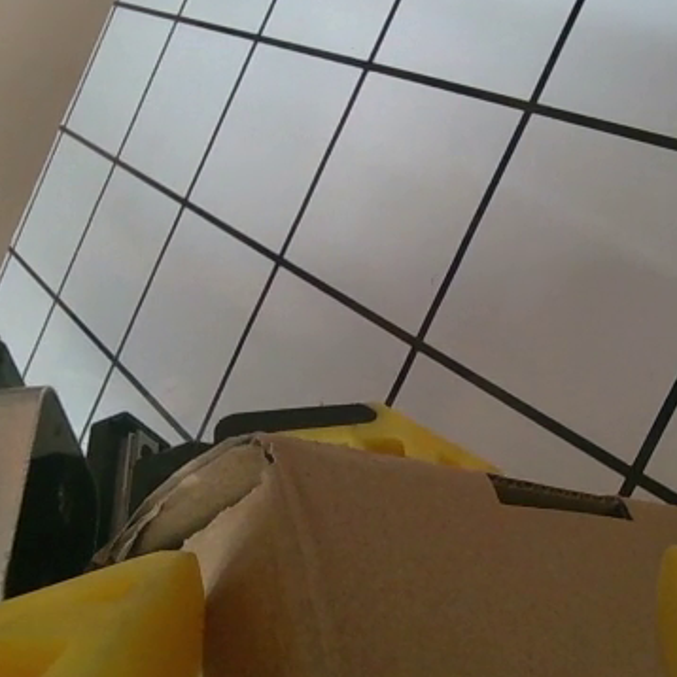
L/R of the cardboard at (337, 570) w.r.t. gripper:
left
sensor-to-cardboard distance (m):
0.09
